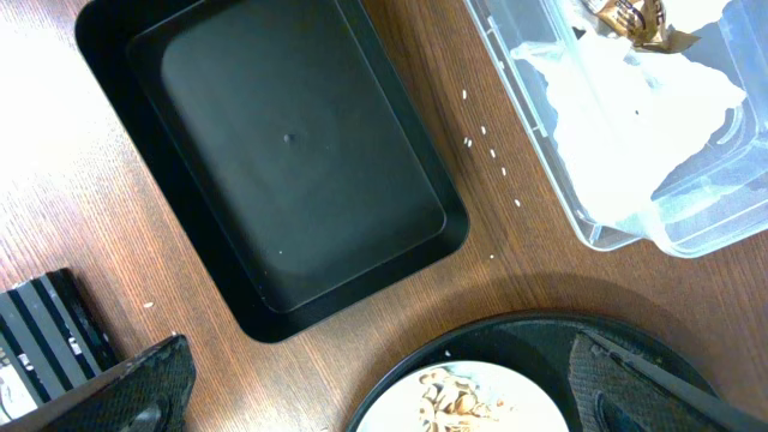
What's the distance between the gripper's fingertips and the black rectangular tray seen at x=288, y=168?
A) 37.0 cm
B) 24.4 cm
B
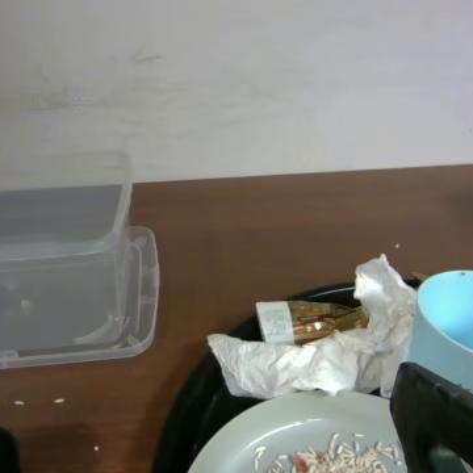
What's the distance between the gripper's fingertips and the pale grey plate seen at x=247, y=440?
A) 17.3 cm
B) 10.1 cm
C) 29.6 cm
A
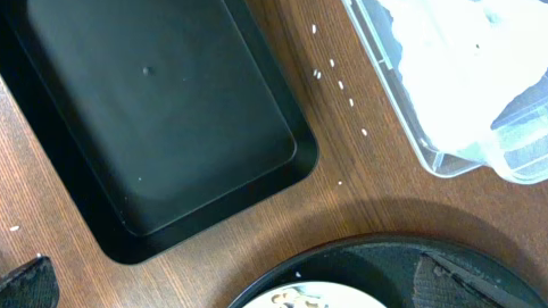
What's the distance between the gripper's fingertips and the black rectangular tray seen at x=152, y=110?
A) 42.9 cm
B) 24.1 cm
B
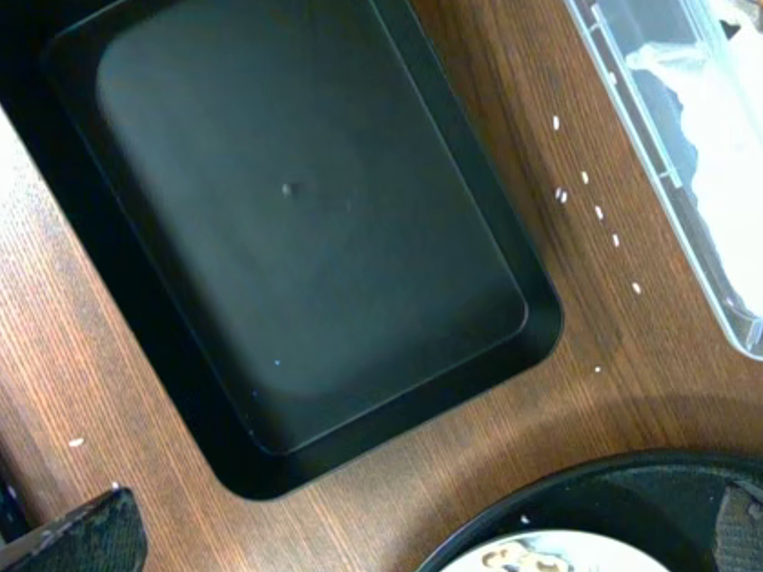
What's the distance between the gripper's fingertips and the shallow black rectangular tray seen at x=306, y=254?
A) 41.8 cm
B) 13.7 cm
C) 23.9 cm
C
